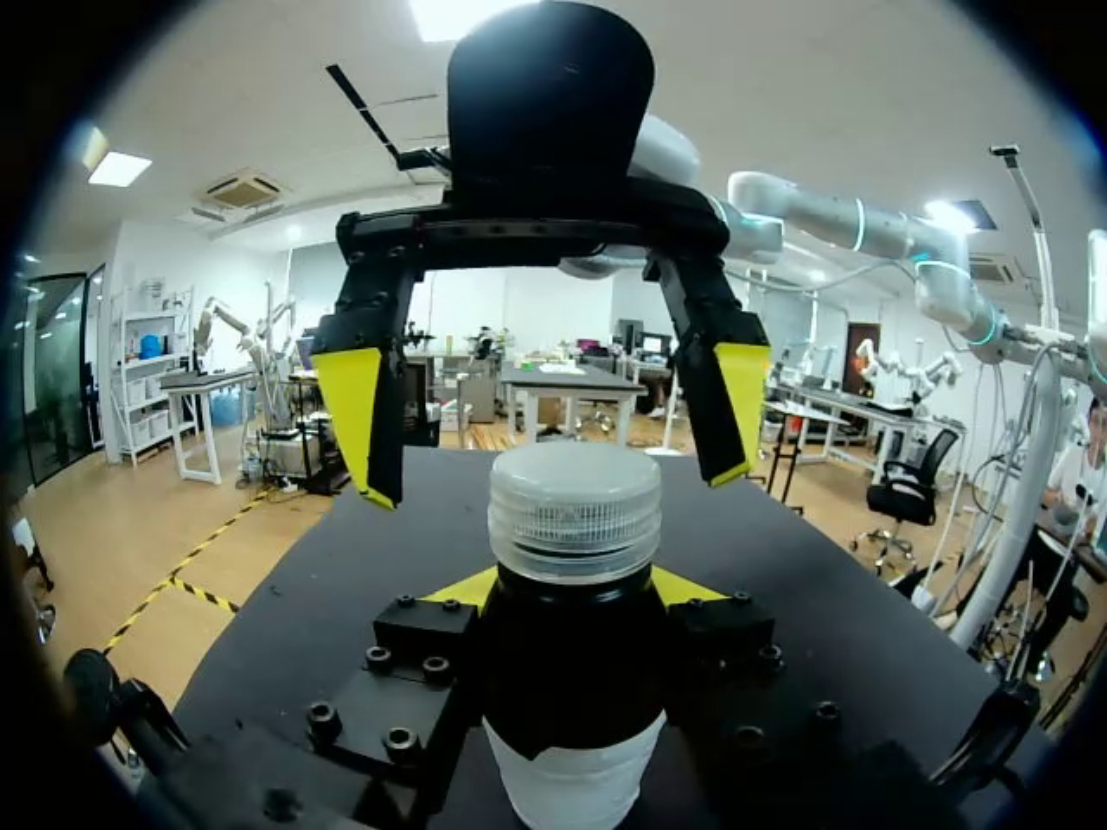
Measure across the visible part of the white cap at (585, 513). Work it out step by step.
Real span ≈ 3.9 cm
Opposite edges: (488, 513), (661, 513)
Apparent span = 661 - 488 = 173 px
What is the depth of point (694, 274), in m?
0.12
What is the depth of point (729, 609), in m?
0.07
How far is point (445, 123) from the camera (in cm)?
178.4
